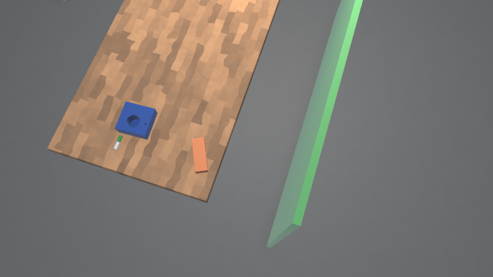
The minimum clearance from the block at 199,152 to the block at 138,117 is 13.1 cm.
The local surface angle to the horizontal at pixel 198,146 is 0°.
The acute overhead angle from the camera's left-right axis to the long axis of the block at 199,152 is 82°.
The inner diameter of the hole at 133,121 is 3.9 cm.
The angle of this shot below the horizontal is 71°.
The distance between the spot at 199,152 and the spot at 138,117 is 21.7 cm.
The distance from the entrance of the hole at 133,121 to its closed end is 3.2 cm.
